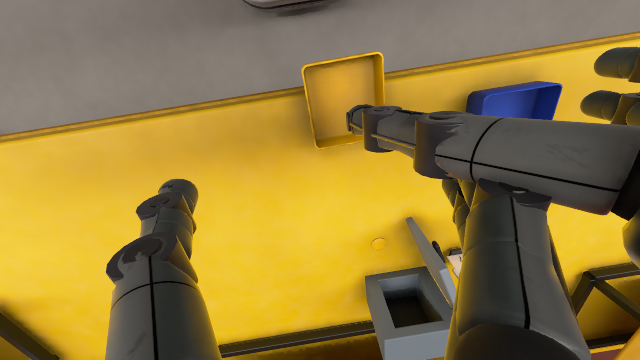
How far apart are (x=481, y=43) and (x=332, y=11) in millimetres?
676

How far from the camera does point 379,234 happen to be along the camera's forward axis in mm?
558

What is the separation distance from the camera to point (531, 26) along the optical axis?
3.446ft

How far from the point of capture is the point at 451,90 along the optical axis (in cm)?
41.9

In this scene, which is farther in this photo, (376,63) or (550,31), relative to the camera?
(550,31)

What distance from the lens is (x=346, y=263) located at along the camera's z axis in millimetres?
592

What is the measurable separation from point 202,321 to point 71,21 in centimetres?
140.8

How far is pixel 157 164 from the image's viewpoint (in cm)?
43.8

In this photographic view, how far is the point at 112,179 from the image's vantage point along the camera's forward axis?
444 mm

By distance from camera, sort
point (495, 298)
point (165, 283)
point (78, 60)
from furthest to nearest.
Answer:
point (78, 60) > point (165, 283) > point (495, 298)

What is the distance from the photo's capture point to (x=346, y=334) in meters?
0.68

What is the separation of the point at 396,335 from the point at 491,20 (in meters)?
1.27

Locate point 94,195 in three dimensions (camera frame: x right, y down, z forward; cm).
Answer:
(-42.7, 2.9, 45.6)

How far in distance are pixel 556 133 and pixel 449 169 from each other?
0.03m

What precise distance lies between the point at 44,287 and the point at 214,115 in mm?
593

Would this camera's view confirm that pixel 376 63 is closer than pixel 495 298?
No

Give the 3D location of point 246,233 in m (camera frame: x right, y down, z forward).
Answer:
(-0.161, 0.117, 0.526)

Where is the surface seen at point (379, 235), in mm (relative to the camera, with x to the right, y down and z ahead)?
(138, 129, 559)

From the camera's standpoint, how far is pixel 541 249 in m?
0.05

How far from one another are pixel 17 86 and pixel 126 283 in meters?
1.58

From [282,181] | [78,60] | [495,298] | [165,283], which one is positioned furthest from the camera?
[78,60]

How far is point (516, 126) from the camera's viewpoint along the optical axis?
0.07 m

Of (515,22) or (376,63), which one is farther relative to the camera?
(515,22)
